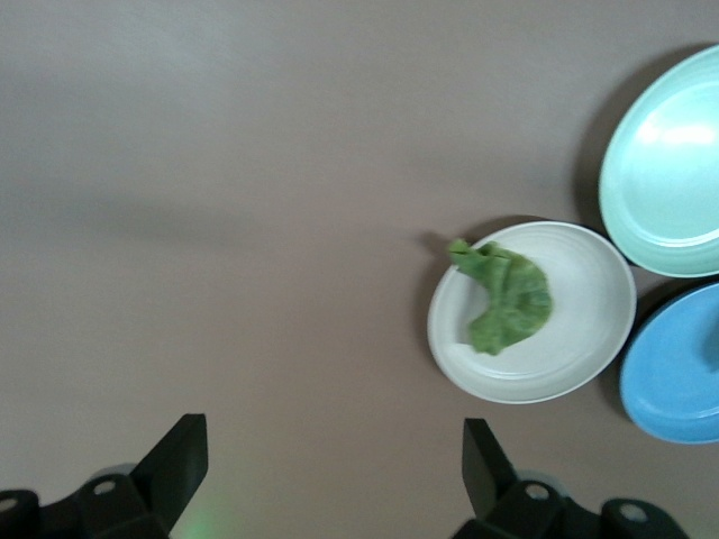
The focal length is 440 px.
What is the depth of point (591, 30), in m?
0.35
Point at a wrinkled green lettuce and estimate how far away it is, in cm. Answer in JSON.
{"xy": [518, 311], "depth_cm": 43.4}
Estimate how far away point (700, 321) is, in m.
0.44
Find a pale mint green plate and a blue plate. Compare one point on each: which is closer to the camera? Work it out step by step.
Pale mint green plate: at (660, 168), depth: about 38.3 cm
Blue plate: at (670, 371), depth: about 46.4 cm
Comparison: 38.3 < 46.4
Closer to the camera: pale mint green plate
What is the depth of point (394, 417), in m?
0.50
